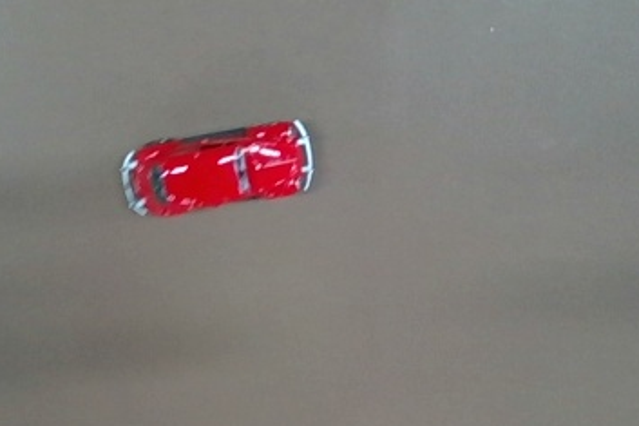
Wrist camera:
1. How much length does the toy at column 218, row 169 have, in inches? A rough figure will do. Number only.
5
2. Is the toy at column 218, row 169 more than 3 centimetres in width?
Yes.
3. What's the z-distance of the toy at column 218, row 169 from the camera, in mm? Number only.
423
